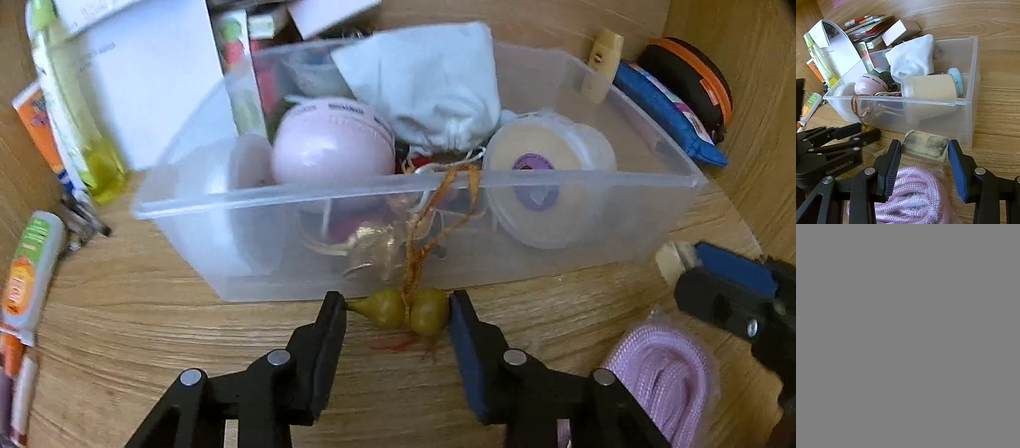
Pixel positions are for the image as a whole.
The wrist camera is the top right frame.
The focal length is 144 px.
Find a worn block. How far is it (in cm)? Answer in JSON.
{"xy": [925, 144], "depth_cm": 11.4}
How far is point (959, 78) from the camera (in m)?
0.240
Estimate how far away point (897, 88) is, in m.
0.266
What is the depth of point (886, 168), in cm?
7.8
